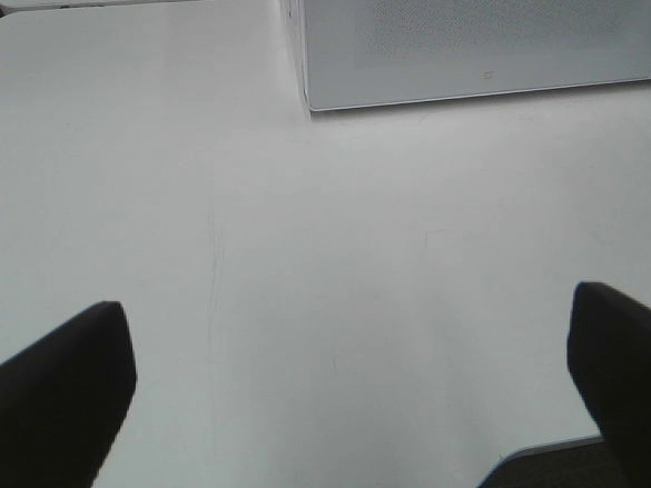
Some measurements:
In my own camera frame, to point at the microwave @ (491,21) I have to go up.
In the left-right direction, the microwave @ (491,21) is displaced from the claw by 12 centimetres to the right.
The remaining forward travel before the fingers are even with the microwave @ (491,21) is 40 centimetres.
